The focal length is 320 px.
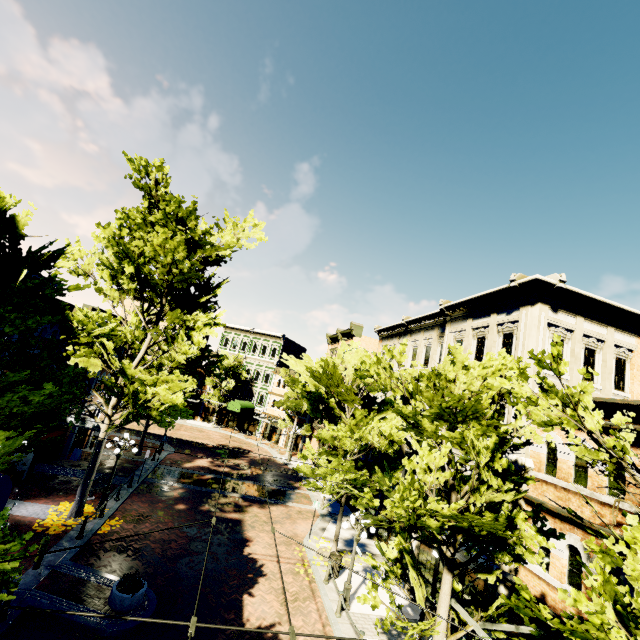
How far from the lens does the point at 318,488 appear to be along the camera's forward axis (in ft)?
51.9

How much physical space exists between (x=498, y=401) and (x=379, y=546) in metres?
5.53

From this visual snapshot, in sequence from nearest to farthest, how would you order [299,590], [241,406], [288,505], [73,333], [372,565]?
[73,333], [372,565], [299,590], [288,505], [241,406]

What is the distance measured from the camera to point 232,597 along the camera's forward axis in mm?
12133

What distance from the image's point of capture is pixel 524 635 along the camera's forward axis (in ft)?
33.2

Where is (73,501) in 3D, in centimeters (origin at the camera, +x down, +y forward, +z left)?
(905, 1595, 1229)

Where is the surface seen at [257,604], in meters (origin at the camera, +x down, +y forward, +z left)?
(10.75, 12.09, 2.36)

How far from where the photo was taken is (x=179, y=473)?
2350 centimetres

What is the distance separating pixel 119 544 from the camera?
13656 mm

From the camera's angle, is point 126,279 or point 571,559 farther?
point 126,279

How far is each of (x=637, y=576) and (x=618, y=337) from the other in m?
12.5

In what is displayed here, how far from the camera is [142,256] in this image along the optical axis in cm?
1420

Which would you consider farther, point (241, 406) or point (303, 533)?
point (241, 406)

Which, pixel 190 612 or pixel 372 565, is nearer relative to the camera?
pixel 372 565

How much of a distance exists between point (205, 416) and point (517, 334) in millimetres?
42247

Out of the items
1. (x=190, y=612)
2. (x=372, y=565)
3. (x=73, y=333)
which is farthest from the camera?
(x=190, y=612)

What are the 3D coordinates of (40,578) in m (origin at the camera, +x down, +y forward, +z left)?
(8.60, 10.64, 9.29)

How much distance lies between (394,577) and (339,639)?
267 inches

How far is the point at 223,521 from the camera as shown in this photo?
1788cm

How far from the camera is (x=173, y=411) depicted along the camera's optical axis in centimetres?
1581

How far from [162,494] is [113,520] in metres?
4.17

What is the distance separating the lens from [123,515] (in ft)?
52.5

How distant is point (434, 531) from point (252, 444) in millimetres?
34701
